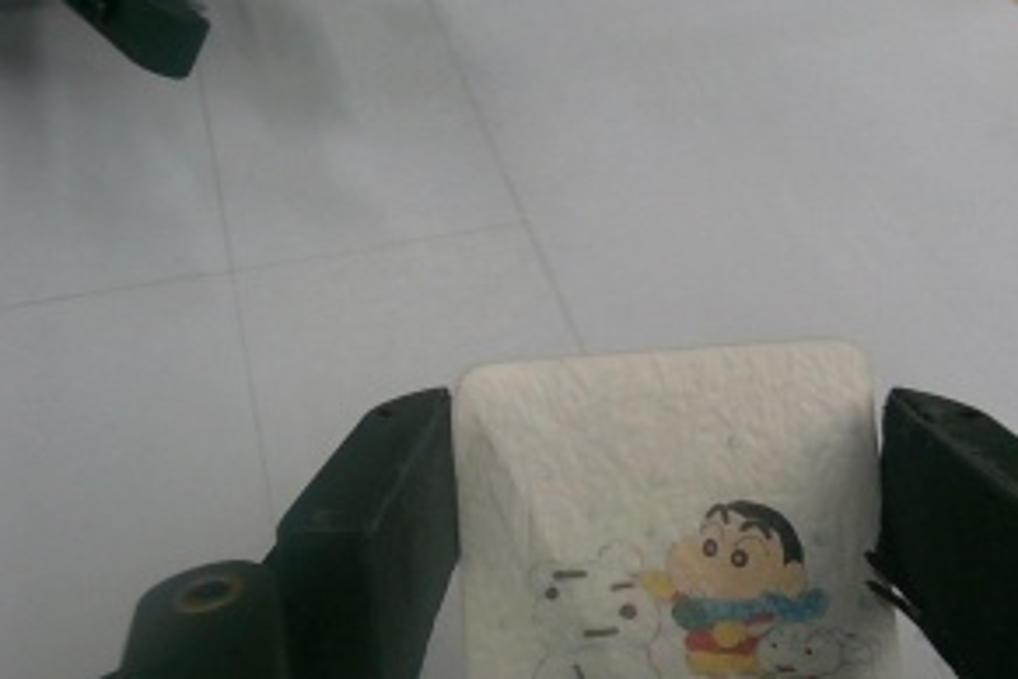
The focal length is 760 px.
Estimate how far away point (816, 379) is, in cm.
9.0
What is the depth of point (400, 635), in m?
0.072
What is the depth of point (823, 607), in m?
0.085
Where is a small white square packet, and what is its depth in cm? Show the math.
Pixel: (687, 659)
Edges: (464, 581), (862, 556)
Apparent size = sqrt((862 - 464)^2 + (581 - 556)^2) = 399 px
Real size: about 4.6 cm
Depth = focal length * real size / apparent size = 760 * 4.6 / 399 = 8.8 cm
